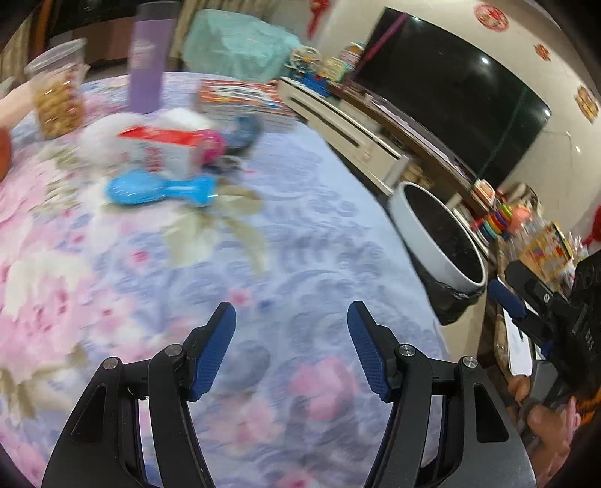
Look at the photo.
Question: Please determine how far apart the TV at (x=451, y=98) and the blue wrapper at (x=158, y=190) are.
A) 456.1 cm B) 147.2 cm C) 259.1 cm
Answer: B

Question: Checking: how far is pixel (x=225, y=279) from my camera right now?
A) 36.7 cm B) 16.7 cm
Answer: B

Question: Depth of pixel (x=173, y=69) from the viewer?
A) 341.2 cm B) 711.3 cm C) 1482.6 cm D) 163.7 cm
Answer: D

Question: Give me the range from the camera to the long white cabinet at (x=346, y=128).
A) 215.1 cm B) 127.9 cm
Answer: B

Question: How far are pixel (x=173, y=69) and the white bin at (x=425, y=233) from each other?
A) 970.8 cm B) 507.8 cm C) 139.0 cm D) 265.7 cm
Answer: D

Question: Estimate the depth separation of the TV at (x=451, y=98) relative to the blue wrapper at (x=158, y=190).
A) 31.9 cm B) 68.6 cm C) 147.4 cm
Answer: B

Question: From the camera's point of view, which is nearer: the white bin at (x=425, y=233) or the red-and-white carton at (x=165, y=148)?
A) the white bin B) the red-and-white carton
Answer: B

